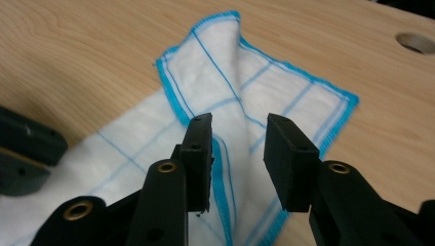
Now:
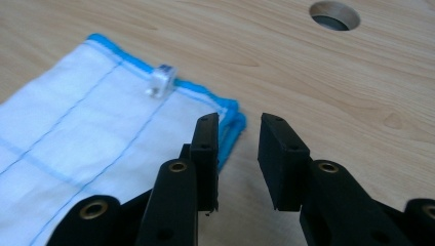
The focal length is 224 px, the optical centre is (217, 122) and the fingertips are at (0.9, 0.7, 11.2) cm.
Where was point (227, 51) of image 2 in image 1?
[334, 56]
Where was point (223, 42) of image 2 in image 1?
[330, 50]
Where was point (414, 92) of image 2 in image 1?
out of view
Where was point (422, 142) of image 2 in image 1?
out of view
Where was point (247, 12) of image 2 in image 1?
[345, 33]
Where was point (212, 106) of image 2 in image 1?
[336, 95]
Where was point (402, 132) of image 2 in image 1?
out of view
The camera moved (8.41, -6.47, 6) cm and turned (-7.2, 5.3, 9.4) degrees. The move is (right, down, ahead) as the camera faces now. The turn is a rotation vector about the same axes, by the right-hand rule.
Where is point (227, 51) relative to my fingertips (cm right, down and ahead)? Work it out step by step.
In image 1: (334, 56)
Lens distortion: small
Without the rotation = (334, 56) rotated by (7.2, -5.3, -9.4) degrees = (299, 11)
Disparity in x = 299 - 227 = 72 px
Pixels from centre = 299 - 217 = 82 px
Depth = (focal length * move right - pixels from centre * move ahead) / disparity = (224 * 8.41 - 82 * 6) / 72 = (1883.84 - 492) / 72 = 1391.84 / 72 = 19.3 cm
Right of the camera = (x - centre x) * depth / focal length = (227 - 217) * 19.3 / 224 = 0.9 cm
Down from the camera = (y - centre y) * depth / focal length = (51 - 122) * 19.3 / 224 = -6.1 cm
Offset = (right, down, depth) - fingertips = (0.9, -6.1, 19.3) - (0.9, 0.7, 11.2) = (0.0, -6.8, 8.1) cm
Is that point where the fingertips would close? no
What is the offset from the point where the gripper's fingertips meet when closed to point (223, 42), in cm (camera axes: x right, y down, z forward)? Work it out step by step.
In image 1: (330, 50)
Lens distortion: small
Without the rotation = (330, 50) rotated by (7.2, -5.3, -9.4) degrees = (295, 5)
Disparity in x = 295 - 223 = 72 px
Pixels from centre = 295 - 217 = 78 px
Depth = (focal length * move right - pixels from centre * move ahead) / disparity = (224 * 8.41 - 78 * 6) / 72 = (1883.84 - 468) / 72 = 1415.84 / 72 = 19.7 cm
Right of the camera = (x - centre x) * depth / focal length = (223 - 217) * 19.7 / 224 = 0.5 cm
Down from the camera = (y - centre y) * depth / focal length = (42 - 122) * 19.7 / 224 = -7.0 cm
Offset = (right, down, depth) - fingertips = (0.5, -7.0, 19.7) - (0.9, 0.7, 11.2) = (-0.4, -7.7, 8.5) cm
Is that point where the fingertips would close? no
